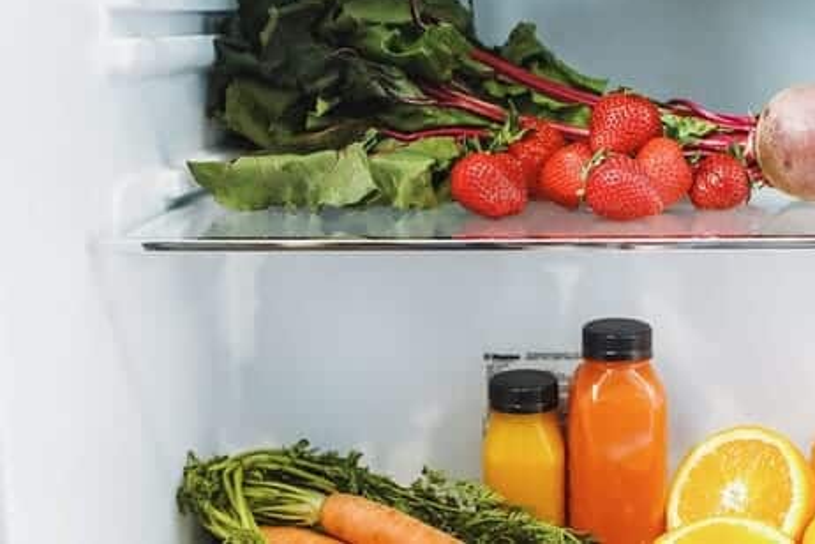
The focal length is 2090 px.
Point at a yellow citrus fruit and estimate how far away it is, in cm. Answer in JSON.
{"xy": [745, 481], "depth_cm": 120.8}
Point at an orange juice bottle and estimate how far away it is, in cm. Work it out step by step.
Position in the image: (526, 444)
Opposite edges: (517, 370), (537, 516)
Span in pixels = sqrt((537 - 517)**2 + (516 - 370)**2) = 147 px
Real span ~ 8.5 cm
Distance = focal length * real span / span in pixels = 2090 * 8.5 / 147 = 120.9 cm
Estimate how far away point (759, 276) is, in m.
1.264
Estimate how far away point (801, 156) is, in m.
1.118
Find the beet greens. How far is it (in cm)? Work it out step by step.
Position in the image: (385, 94)
Opposite edges: (210, 94), (750, 120)
Span in pixels = sqrt((750 - 210)**2 + (120 - 94)**2) = 541 px
Real span ~ 31.0 cm
Distance = focal length * real span / span in pixels = 2090 * 31.0 / 541 = 119.8 cm
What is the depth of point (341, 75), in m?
1.199
